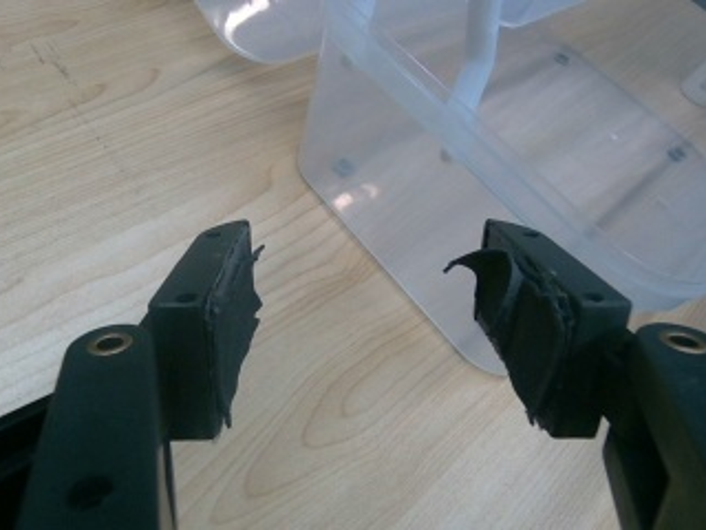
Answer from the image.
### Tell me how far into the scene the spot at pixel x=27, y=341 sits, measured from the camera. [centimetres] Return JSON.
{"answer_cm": 19.0}

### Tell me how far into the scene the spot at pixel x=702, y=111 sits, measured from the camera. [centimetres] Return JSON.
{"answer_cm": 43.3}

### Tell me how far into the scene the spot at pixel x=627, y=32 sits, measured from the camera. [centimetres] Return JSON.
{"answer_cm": 47.6}

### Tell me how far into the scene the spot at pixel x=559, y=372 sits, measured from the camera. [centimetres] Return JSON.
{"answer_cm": 8.2}

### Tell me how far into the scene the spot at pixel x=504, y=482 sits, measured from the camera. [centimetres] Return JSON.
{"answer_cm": 21.3}

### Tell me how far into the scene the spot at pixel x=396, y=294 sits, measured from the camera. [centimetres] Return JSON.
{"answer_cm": 24.8}

